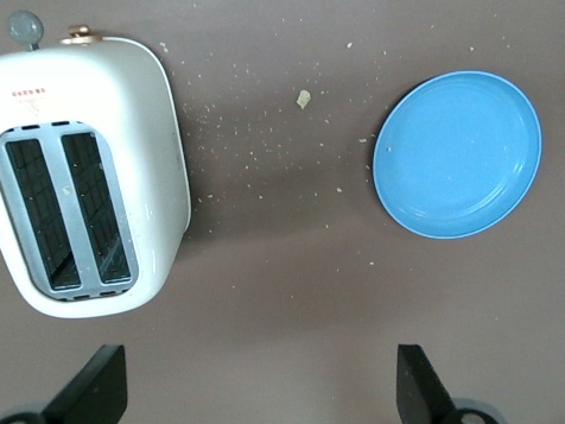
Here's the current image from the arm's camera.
Figure out the distance from the fingertips to the white toaster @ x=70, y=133. (in cm)
25.5 cm

How much should the hand move up or down, in its own frame, to line up with the plate @ x=458, y=146? (in cm)
up: 6.9 cm

Where along the depth axis is the plate @ x=458, y=146, counting from the camera? (in cm)
53.5 cm

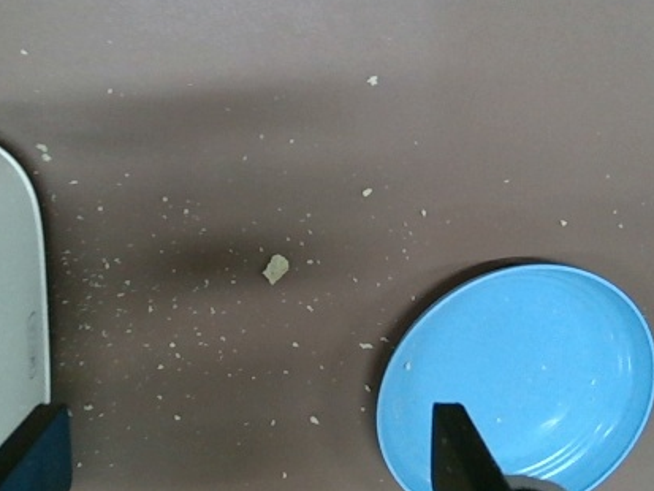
Figure out the distance from the fingertips to the blue plate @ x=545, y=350. (in cm)
32.5 cm

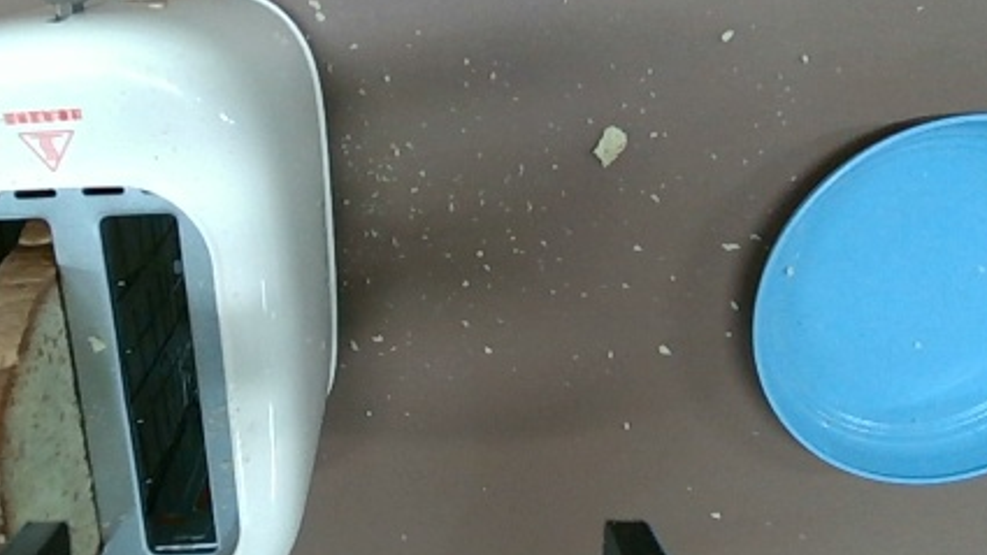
Figure out the distance from the fingertips to the toaster. (in cm)
15.6 cm

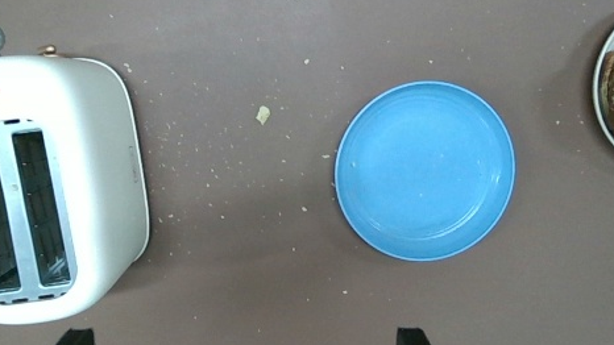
Figure out the distance from the fingertips to the plate @ x=426, y=159. (in cm)
44.3 cm

